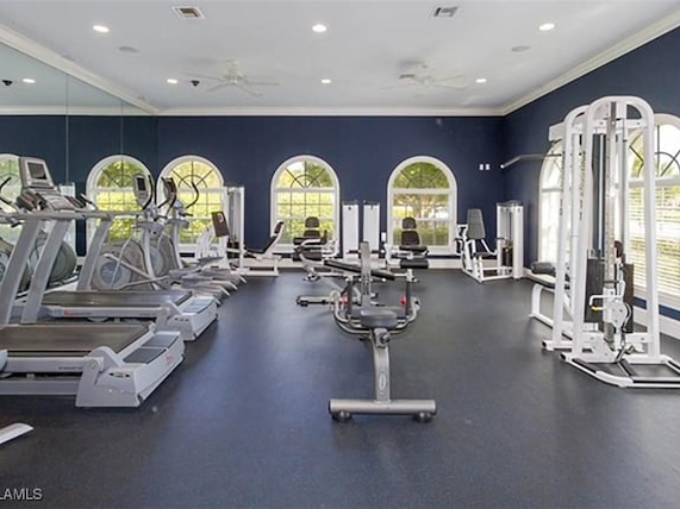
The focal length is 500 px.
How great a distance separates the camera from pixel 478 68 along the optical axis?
669 cm

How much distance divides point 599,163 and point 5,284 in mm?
4631

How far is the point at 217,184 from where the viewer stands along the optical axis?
9.79 m

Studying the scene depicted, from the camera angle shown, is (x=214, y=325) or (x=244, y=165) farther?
(x=244, y=165)

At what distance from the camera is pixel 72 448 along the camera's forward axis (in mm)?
2437

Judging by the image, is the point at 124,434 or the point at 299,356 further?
the point at 299,356

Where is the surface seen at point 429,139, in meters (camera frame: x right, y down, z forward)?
(1.73, -2.22, 9.59)

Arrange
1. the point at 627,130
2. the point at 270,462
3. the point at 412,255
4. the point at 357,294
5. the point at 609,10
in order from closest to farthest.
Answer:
the point at 270,462 → the point at 627,130 → the point at 609,10 → the point at 357,294 → the point at 412,255

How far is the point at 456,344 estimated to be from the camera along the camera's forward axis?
4354 mm

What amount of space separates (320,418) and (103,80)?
22.1 ft

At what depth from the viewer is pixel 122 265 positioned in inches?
222

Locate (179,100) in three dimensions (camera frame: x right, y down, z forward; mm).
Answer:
(-2876, -2759, 8871)

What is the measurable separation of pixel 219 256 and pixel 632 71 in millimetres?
5700

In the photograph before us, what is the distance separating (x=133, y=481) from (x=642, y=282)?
5.38 m

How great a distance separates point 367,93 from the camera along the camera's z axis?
324 inches

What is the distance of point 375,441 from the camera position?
2504mm

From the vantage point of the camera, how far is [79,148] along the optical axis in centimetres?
742

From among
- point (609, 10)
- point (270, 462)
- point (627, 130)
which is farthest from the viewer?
point (609, 10)

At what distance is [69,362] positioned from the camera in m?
2.99

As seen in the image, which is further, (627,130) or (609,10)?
(609,10)

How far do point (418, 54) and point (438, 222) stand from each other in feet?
14.0

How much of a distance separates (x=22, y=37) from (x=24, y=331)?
12.5ft

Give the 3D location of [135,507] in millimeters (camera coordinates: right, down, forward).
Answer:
(-805, 995, 1949)
